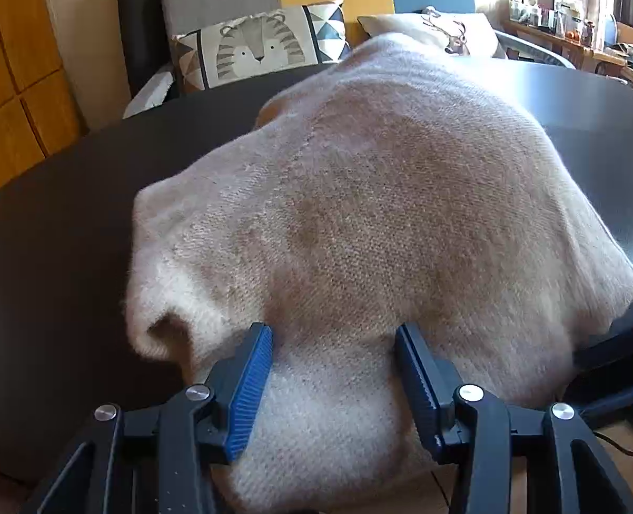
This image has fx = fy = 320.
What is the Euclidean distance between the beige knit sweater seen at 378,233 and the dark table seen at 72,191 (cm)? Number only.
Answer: 39.9
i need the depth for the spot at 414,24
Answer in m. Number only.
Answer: 0.786
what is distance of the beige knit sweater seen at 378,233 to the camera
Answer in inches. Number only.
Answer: 5.0
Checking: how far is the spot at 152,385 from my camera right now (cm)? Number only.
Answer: 14.8
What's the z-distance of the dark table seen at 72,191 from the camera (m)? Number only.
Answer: 0.326
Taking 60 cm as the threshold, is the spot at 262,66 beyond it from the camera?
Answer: Yes.
